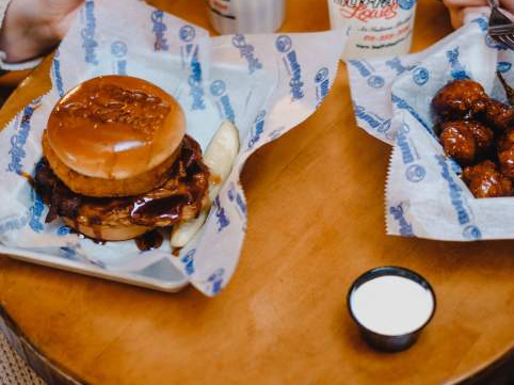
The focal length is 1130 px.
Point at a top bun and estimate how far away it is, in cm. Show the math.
Location: (115, 127)
Opposite edges: (47, 133), (185, 122)
Size in pixels = √((185 − 47)² + (133 − 122)²) = 138 px
Physical size ≈ 11.0 cm
Depth = focal length × physical size / size in pixels = 1130 × 11.0 / 138 = 90.1 cm
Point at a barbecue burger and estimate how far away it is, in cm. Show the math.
Location: (121, 161)
Opposite edges: (48, 121), (204, 208)
Size in pixels = √((204 − 48)² + (208 − 121)²) = 179 px
Physical size ≈ 14.1 cm
Depth = focal length × physical size / size in pixels = 1130 × 14.1 / 179 = 89.0 cm
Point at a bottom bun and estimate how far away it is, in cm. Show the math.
Location: (108, 230)
Opposite edges: (65, 223), (154, 228)
Size in pixels = √((154 − 65)² + (228 − 223)²) = 89 px
Physical size ≈ 7.0 cm
Depth = focal length × physical size / size in pixels = 1130 × 7.0 / 89 = 88.9 cm
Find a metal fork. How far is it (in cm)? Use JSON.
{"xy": [496, 17], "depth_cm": 100.6}
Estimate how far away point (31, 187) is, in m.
0.92
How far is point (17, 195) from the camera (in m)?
0.91
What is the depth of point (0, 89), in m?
1.30
